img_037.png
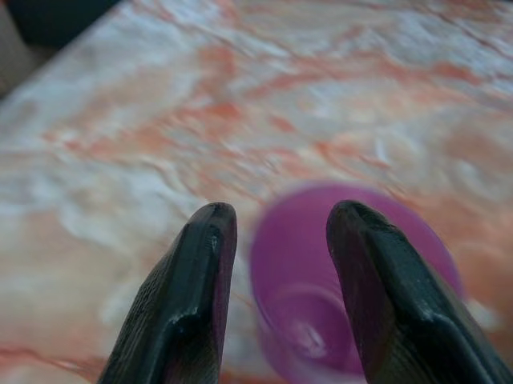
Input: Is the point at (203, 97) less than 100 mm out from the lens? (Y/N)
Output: N
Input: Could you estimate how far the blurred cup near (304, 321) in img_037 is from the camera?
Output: 182 mm
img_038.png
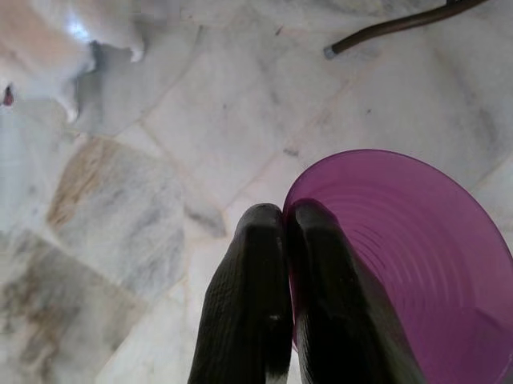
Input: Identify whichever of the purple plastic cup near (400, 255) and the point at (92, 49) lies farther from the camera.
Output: the point at (92, 49)
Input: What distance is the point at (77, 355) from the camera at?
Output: 833 mm
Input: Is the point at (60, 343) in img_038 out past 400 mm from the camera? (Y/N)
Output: Y
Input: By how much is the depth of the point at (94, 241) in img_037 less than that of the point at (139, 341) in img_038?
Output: 581 mm
